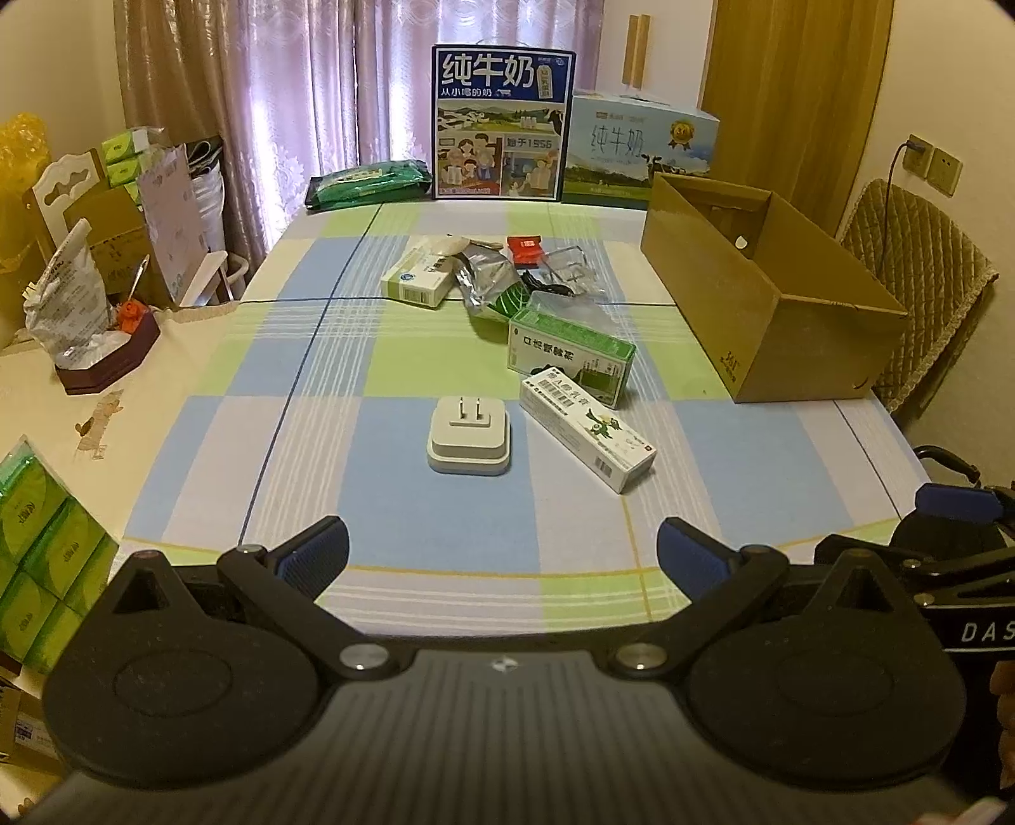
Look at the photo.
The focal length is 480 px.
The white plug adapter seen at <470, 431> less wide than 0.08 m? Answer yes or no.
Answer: Yes
